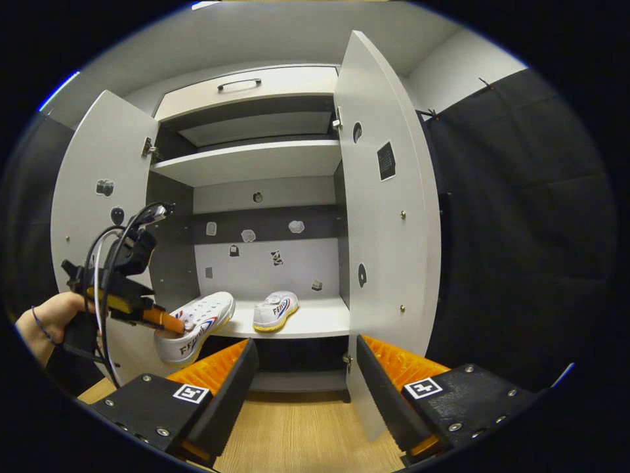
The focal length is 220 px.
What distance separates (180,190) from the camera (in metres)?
0.562

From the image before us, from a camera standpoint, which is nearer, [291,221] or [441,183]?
[291,221]

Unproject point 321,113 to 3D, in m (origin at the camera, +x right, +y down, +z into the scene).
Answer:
(0.025, -0.418, 0.533)

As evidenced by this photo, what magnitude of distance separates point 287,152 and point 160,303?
551 millimetres

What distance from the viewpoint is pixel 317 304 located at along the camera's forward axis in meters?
0.597

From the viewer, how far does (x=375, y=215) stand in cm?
25.3

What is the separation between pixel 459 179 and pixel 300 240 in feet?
2.780

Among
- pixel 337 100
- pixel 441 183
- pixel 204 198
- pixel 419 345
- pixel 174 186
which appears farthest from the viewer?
pixel 441 183

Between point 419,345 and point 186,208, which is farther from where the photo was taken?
point 186,208

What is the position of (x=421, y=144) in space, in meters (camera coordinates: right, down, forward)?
(0.089, -0.086, 0.143)

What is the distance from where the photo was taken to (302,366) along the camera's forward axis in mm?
545

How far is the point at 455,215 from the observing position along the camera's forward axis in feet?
2.856

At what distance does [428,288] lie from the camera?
14.6 cm

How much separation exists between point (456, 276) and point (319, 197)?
0.787m

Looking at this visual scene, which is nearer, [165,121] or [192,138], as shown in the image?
[165,121]

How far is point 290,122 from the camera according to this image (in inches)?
22.66

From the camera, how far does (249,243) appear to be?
2.237ft

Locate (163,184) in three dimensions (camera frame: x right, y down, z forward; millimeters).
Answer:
(-423, -171, 460)

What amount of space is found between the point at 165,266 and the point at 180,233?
14.7 cm

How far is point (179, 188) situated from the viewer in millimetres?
556

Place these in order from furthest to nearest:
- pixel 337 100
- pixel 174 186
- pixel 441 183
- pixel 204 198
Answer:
pixel 441 183 > pixel 204 198 > pixel 174 186 > pixel 337 100

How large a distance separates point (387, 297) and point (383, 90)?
0.260 metres

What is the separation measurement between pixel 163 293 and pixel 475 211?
48.28 inches
